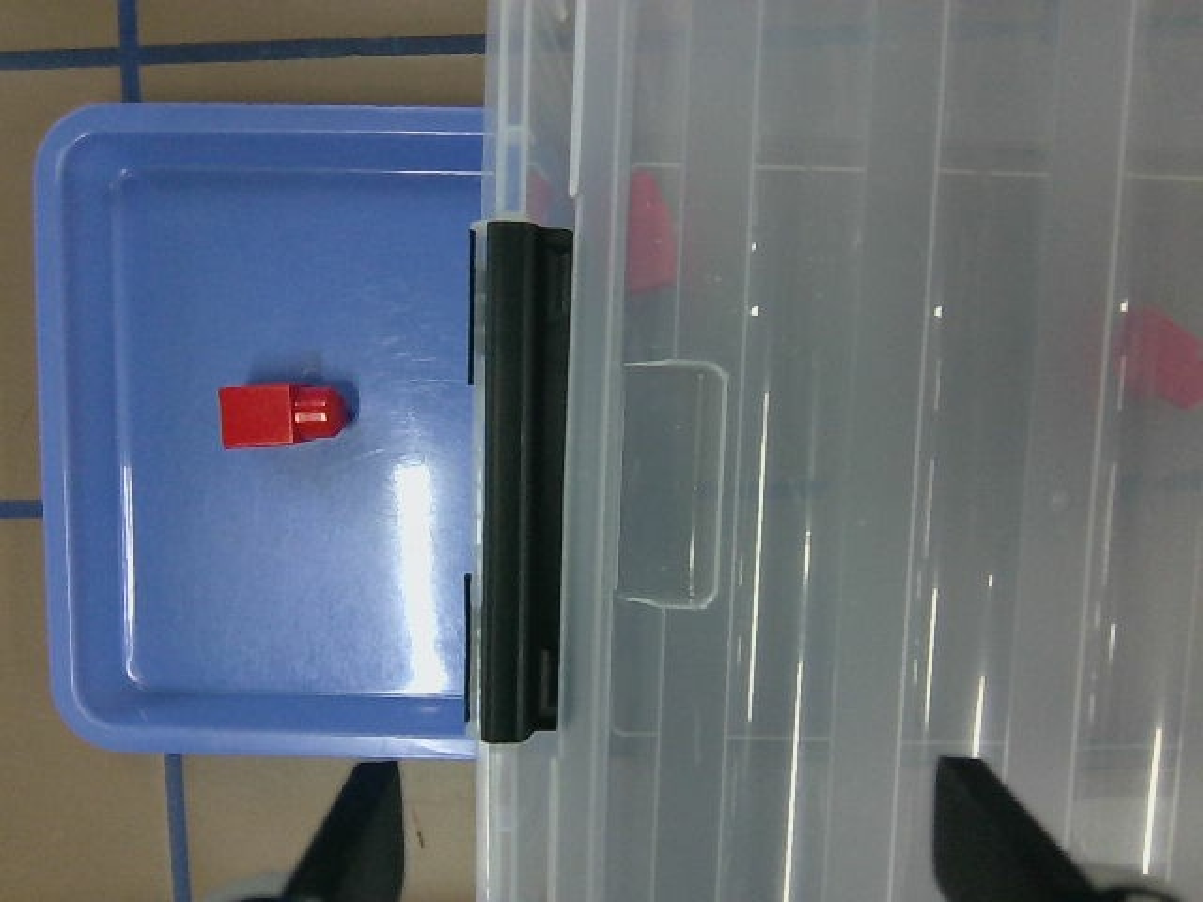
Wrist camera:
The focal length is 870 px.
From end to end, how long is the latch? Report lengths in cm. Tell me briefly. Estimated 17.8 cm.
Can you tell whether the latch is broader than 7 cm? no
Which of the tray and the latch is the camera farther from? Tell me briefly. The tray lies farther out.
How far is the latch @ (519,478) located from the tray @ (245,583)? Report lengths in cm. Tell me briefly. Approximately 25.5 cm.
